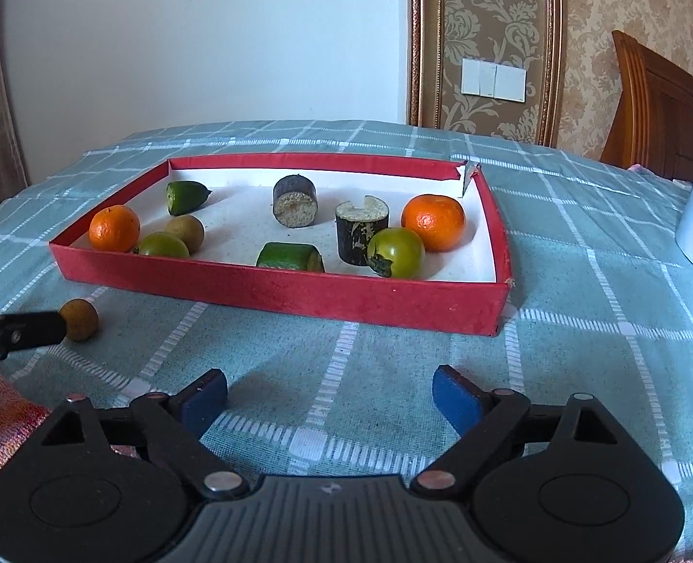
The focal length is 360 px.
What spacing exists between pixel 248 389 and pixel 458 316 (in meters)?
0.11

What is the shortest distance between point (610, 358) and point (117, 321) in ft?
0.97

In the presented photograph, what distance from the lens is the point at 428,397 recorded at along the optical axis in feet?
0.51

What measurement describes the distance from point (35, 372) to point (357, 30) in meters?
0.91

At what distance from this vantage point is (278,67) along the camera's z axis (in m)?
0.78

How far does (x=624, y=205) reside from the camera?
362 mm

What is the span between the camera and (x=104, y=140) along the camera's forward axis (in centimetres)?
83.5

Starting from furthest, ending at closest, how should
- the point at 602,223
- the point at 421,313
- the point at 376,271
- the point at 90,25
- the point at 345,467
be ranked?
the point at 90,25 > the point at 602,223 > the point at 376,271 > the point at 421,313 > the point at 345,467

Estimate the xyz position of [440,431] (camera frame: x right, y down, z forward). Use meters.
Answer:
(0.040, 0.062, 0.139)

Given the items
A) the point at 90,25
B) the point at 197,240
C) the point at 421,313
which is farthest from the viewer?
the point at 90,25

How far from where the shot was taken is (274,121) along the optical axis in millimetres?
633

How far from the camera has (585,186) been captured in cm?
39.8

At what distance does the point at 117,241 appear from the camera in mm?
233

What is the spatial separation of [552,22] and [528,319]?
35.38 inches

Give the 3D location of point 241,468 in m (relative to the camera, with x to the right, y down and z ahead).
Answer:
(-0.041, 0.074, 0.125)

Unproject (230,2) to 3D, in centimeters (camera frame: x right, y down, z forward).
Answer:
(-27.5, -68.9, 66.3)

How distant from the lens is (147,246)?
20.1cm

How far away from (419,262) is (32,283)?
30.8cm

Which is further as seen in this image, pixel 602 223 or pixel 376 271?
pixel 602 223

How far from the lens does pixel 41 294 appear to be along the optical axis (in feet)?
0.69

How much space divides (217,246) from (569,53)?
3.399 feet

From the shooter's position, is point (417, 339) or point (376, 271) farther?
point (376, 271)
